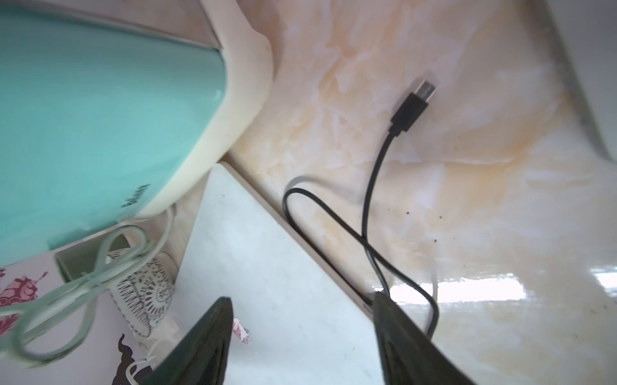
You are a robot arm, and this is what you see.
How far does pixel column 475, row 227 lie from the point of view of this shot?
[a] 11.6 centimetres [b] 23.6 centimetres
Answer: a
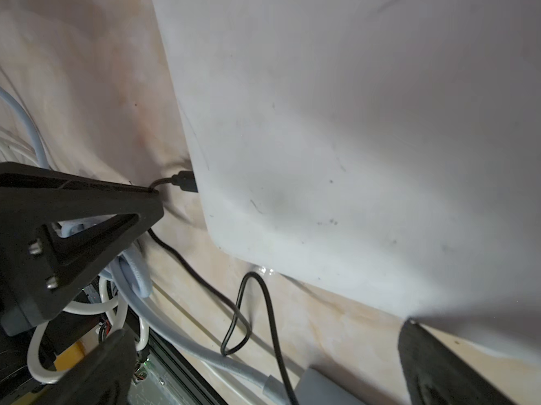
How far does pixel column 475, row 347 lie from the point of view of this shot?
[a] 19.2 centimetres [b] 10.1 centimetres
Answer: b
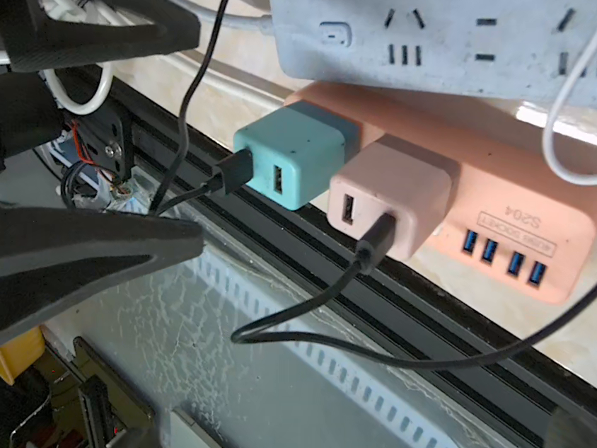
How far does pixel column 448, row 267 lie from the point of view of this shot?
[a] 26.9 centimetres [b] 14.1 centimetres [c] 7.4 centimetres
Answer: a
